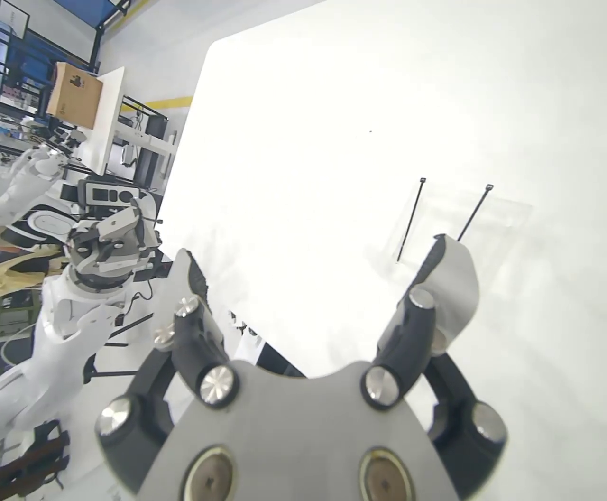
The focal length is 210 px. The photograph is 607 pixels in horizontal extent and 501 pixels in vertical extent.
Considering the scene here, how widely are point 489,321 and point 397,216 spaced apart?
143 mm

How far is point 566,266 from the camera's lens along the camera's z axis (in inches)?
7.37

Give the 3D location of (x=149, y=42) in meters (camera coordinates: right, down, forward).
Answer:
(-1.924, -2.184, 2.387)

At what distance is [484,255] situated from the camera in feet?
0.717

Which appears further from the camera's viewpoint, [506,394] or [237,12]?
[237,12]

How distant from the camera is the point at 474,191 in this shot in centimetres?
22.8

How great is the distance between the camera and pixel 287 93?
1.270ft

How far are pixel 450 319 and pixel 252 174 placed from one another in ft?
1.369

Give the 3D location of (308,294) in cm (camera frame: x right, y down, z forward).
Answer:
(-1.6, 9.3, 33.1)

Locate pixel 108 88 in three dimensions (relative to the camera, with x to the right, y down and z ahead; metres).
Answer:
(-1.208, -0.848, 1.211)

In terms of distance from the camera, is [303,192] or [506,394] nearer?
[506,394]

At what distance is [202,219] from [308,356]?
1.281 ft

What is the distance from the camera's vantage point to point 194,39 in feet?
6.275

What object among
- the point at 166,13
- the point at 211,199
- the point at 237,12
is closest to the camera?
the point at 211,199

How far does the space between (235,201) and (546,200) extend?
46.3 cm

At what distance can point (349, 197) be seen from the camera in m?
0.308

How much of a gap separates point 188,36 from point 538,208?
2.920 meters

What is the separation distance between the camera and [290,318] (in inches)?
13.58

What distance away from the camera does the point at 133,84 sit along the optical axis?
2531mm

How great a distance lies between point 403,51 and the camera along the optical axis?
27.7 centimetres

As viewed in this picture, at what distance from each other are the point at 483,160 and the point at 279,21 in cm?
46.4

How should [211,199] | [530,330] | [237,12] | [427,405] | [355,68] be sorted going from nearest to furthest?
[530,330], [427,405], [355,68], [211,199], [237,12]

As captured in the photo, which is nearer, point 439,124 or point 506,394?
point 506,394
